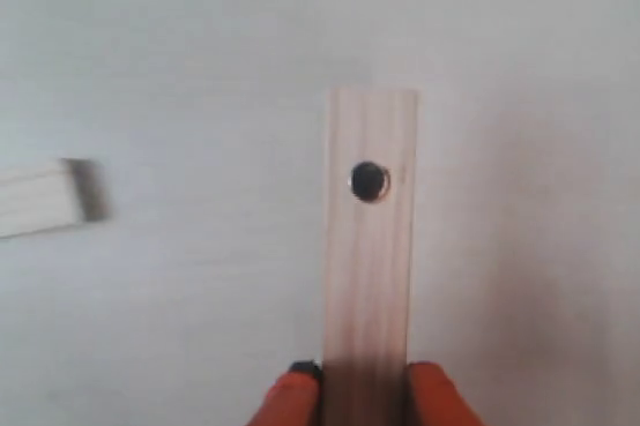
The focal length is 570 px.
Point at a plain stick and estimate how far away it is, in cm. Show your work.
Position in the image: (46, 200)
Edges: (44, 163), (56, 230)
Size in pixels = sqrt((56 - 44)**2 + (230 - 163)**2) = 68 px
True size ~ 1.9 cm
Depth = focal length * true size / size in pixels = 570 * 1.9 / 68 = 15.9 cm
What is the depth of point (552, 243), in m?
0.15
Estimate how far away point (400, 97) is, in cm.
9.8
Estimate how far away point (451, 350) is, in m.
0.16
